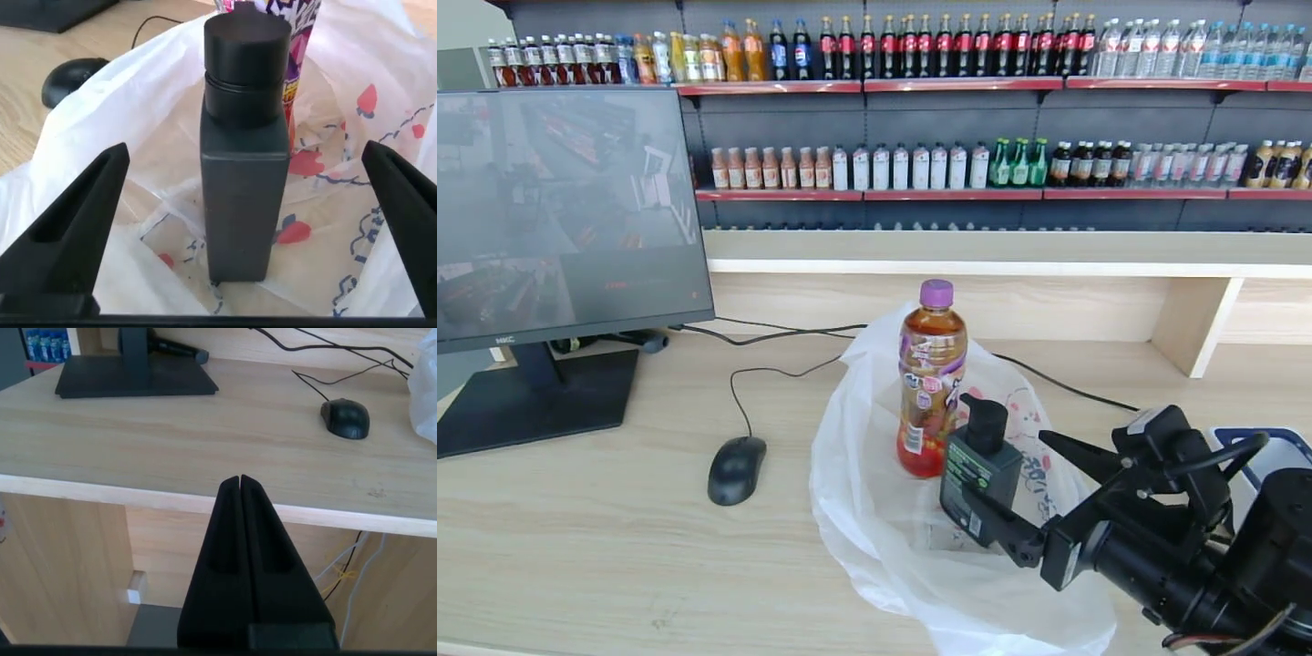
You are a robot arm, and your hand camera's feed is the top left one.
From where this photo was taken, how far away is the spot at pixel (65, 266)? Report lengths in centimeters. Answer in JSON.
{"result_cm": 7.1}
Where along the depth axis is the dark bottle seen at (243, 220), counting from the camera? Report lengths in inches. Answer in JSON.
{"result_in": 5.0}
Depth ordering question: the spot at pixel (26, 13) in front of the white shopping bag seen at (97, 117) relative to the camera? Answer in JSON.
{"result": false}
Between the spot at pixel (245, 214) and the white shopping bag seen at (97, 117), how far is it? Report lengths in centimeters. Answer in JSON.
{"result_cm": 13.4}
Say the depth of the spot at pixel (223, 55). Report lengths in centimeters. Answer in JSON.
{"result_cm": 9.4}
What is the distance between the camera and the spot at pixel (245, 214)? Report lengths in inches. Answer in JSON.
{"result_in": 4.9}
